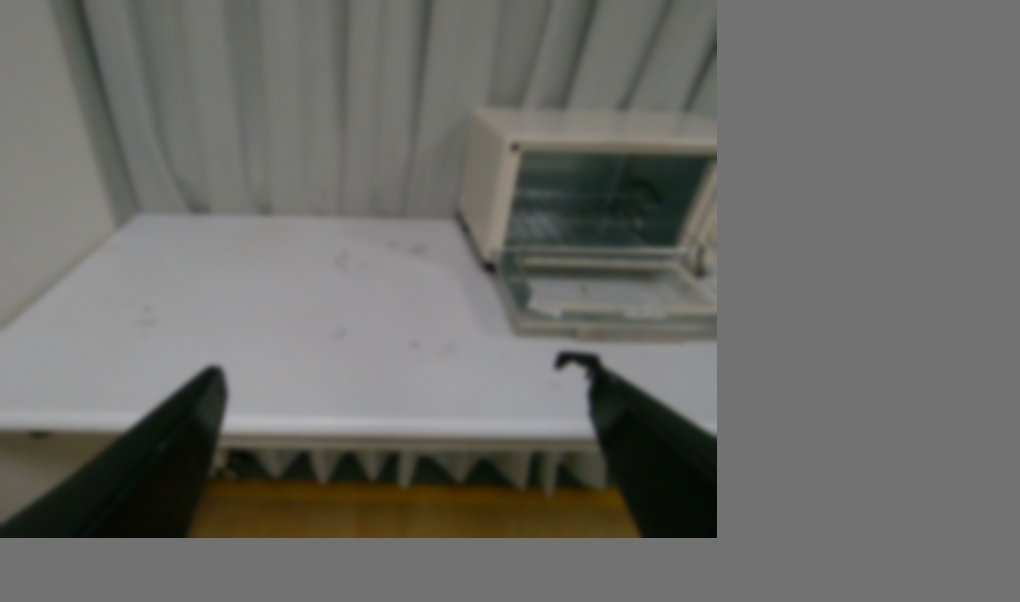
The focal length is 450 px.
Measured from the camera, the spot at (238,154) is 0.74m away.
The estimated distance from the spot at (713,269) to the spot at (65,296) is 0.84m.
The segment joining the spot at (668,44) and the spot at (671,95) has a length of 0.07m.
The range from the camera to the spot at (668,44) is 0.64m.
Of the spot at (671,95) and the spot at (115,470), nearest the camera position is the spot at (115,470).
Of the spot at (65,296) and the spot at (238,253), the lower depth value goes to the spot at (65,296).
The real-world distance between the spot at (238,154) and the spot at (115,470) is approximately 0.73m.
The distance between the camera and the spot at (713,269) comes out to 0.58m.
